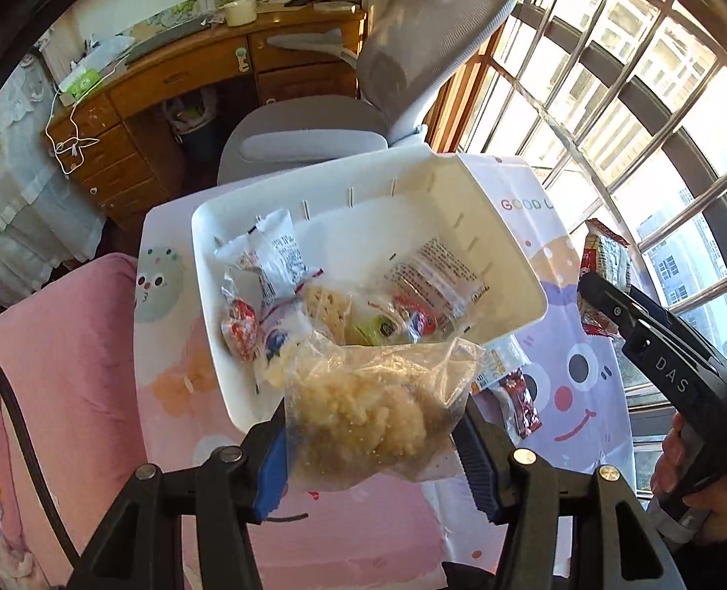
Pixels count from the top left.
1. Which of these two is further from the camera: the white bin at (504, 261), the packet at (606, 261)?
the white bin
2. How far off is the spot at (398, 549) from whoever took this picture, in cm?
24.7 cm
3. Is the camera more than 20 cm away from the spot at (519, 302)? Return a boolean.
true
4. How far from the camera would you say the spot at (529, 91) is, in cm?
49.1 cm
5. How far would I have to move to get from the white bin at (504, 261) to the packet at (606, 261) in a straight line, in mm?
163 mm
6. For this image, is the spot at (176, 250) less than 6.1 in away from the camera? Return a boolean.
false
